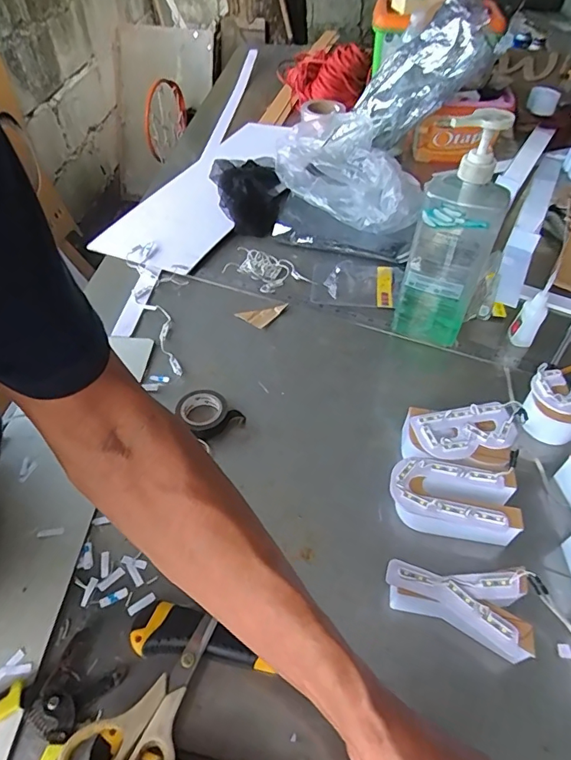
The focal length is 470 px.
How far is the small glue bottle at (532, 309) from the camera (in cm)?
62.2
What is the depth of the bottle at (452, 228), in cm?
56.6
